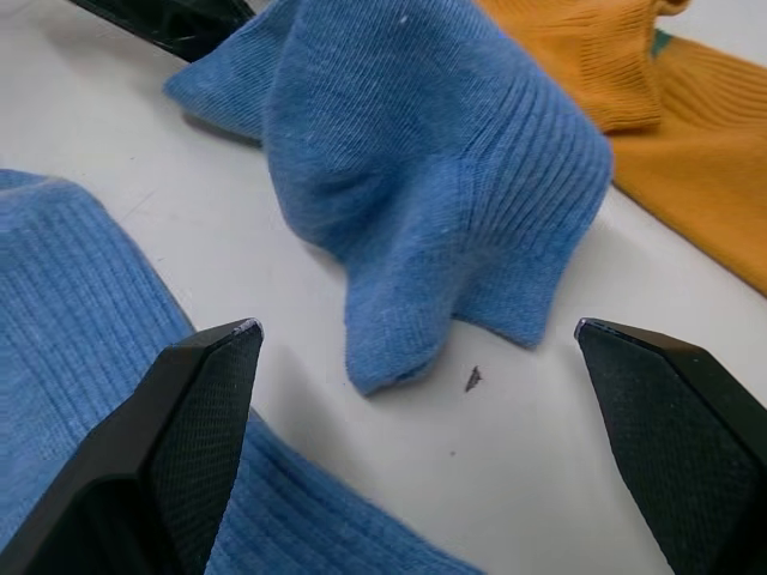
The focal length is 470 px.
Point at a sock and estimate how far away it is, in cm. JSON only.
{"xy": [433, 161], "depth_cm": 11.1}
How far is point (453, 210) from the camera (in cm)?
10.6
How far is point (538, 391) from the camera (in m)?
0.11
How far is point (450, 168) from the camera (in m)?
0.11
